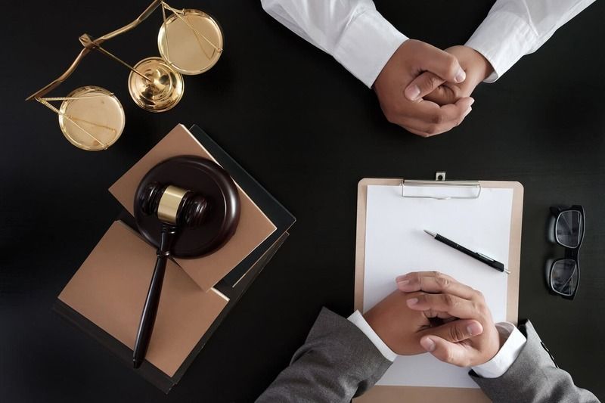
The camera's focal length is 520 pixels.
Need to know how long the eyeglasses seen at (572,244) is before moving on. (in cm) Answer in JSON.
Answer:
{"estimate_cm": 12.9}
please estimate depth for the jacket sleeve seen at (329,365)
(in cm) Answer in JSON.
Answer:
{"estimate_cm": 73.3}
